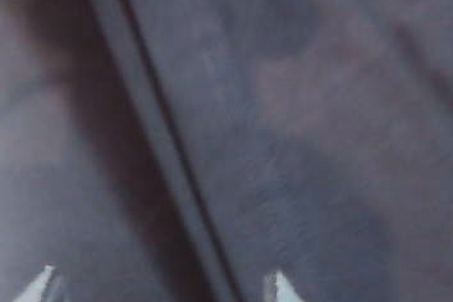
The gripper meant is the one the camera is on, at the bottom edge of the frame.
In this image, the T-shirt at (381, 82) sits on the gripper's right.
